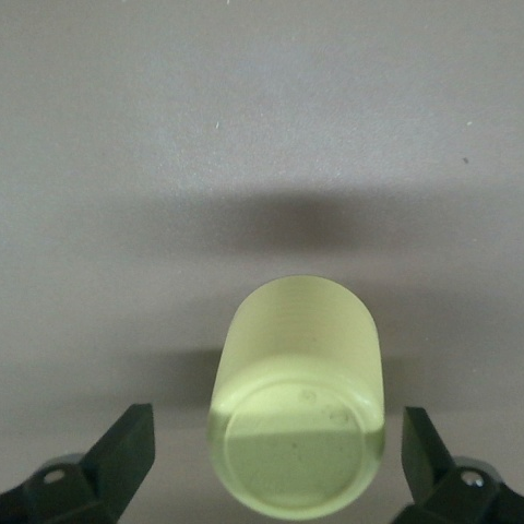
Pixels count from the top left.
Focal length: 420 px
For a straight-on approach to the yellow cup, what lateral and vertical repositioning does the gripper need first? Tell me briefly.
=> Adjust 0.7 cm right and 2.0 cm up.
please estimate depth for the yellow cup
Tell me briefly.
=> It's 12.4 cm away.
